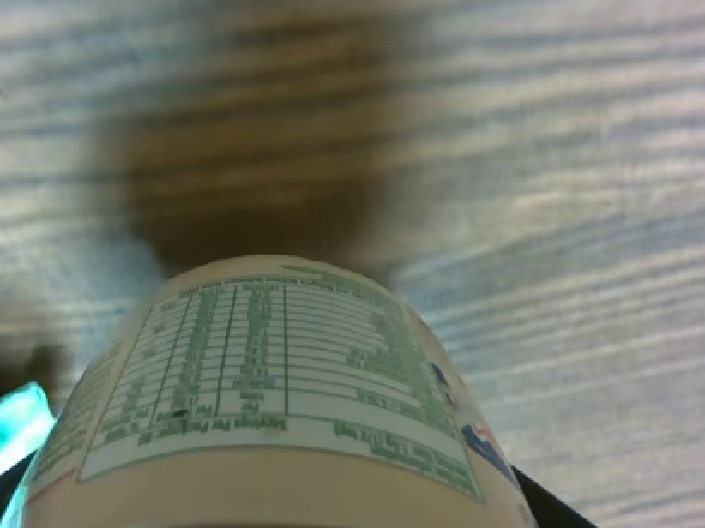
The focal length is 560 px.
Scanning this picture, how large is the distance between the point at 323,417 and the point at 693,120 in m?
0.101

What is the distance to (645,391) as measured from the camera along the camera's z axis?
152 mm

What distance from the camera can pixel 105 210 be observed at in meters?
0.112

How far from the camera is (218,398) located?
0.064 metres

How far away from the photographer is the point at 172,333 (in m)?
0.078

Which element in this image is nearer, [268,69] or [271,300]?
[271,300]

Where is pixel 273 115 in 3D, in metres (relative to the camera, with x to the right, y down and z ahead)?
(-0.016, -0.029, 0.108)

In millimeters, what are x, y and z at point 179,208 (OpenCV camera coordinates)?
(-37, -12, 114)

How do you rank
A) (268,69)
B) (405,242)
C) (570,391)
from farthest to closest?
(570,391), (405,242), (268,69)

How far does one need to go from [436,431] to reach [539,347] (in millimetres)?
80

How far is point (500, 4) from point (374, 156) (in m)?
0.035

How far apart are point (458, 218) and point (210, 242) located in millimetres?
54

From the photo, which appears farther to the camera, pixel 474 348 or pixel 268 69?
pixel 474 348

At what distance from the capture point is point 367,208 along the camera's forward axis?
0.119 m

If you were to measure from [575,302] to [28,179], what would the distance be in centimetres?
12.4

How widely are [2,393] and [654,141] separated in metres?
0.159

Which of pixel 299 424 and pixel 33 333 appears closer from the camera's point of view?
pixel 299 424

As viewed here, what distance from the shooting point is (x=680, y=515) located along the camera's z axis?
0.579 ft

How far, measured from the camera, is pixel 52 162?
4.16 inches

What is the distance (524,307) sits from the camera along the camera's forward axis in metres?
0.136

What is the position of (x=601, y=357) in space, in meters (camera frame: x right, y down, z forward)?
(0.060, 0.023, 0.145)

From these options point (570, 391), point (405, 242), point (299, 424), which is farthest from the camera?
point (570, 391)

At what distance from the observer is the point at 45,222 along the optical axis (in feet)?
0.364
